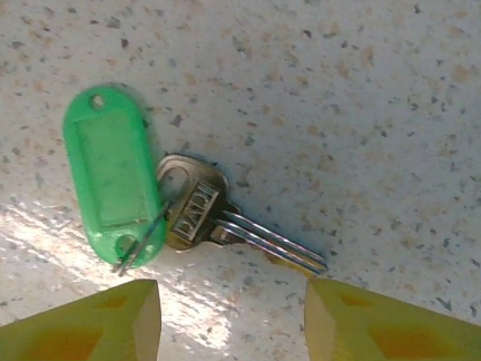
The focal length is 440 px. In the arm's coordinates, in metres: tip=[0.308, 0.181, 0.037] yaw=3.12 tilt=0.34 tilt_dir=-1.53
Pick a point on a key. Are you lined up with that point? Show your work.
Key: at (202, 213)
Spot straight below the gripper: (233, 254)
Offset right in the image: about -0.008 m
Offset up in the image: about 0.012 m
Image right, in the arm's axes = (cos(yaw), sin(yaw)) = (cos(3.12), sin(3.12)) = (-1.000, 0.022)
Image up, in the arm's axes = (-sin(yaw), cos(yaw)) = (-0.022, -1.000)
Move = offset right * image right + offset up * image up = -0.008 * (-1.000, 0.022) + 0.012 * (-0.022, -1.000) = (0.008, -0.012) m
New position = tip + move = (0.308, 0.181) + (0.008, -0.012) = (0.316, 0.169) m
Length of the move = sqrt(0.008^2 + (-0.012)^2) = 0.014 m
Lined up (within 0.02 m)? 0.014 < 0.02, so yes
